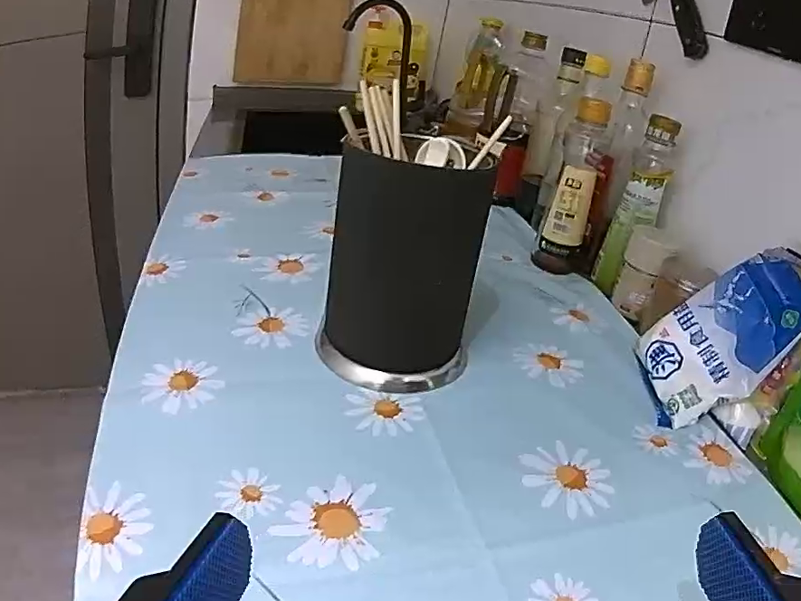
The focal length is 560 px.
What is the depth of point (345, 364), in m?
0.40
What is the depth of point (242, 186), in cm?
67.7
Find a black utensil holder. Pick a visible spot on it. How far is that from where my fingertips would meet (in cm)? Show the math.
Where the fingertips would meet: at (477, 510), depth ≈ 13.1 cm
Black utensil holder: at (407, 223), depth ≈ 33.6 cm
Ahead = object depth - fingertip depth = 33.6 - 13.1 = 20.5 cm
Right of the fingertips ≈ -4.4 cm
Down from the fingertips ≈ -12.2 cm
Total distance = sqrt(ahead^2 + right^2 + down^2) = sqrt(20.5^2 + (-4.4)^2 + (-12.2)^2) = 24.3 cm
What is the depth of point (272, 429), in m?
0.34
